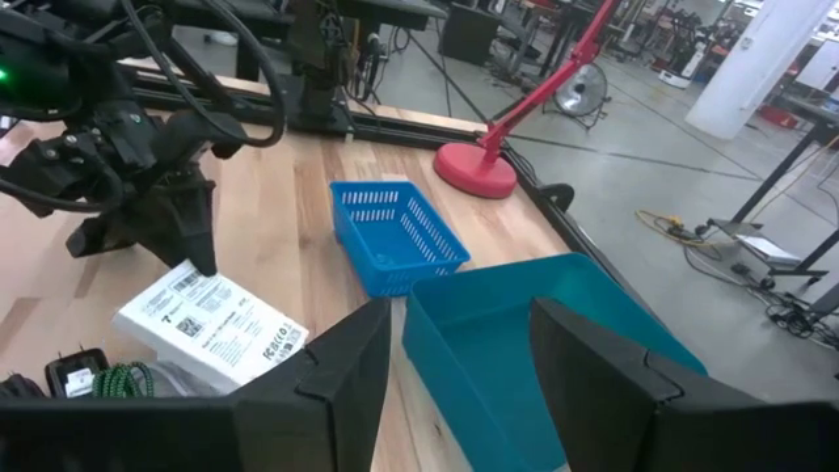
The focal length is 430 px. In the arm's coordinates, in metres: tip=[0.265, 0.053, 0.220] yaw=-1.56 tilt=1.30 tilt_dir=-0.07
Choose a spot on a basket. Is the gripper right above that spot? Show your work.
Basket: pixel (403, 247)
Spot straight below the gripper: below the picture
Error right in the picture ≈ 0.040 m
Error up in the picture ≈ 0.346 m
Picture right, in the arm's axes = (cos(yaw), sin(yaw)) = (cos(-1.56), sin(-1.56)) = (0.011, -1.000)
Picture up, in the arm's axes = (-sin(yaw), cos(yaw)) = (1.000, 0.011)
Move = error right · picture right + error up · picture up = 0.040 · (0.011, -1.000) + 0.346 · (1.000, 0.011) = (0.346, -0.036) m
Goal = tip + move = (0.265, 0.053) + (0.346, -0.036) = (0.611, 0.017) m
Length of the move = √(0.346² + (-0.036)²) = 0.348 m
Lined up (within 0.02 m)? 0.348 ≥ 0.02, so no
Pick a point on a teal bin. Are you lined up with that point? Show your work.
Teal bin: pixel (467, 325)
Spot straight below the gripper: below the picture
Error right in the picture ≈ 0.116 m
Error up in the picture ≈ 0.235 m
Picture right, in the arm's axes = (cos(yaw), sin(yaw)) = (cos(-1.56), sin(-1.56)) = (0.011, -1.000)
Picture up, in the arm's axes = (-sin(yaw), cos(yaw)) = (1.000, 0.011)
Move = error right · picture right + error up · picture up = 0.116 · (0.011, -1.000) + 0.235 · (1.000, 0.011) = (0.236, -0.113) m
Goal = tip + move = (0.265, 0.053) + (0.236, -0.113) = (0.501, -0.060) m
Length of the move = √(0.236² + (-0.113)²) = 0.262 m
Lined up (within 0.02 m)? 0.262 ≥ 0.02, so no
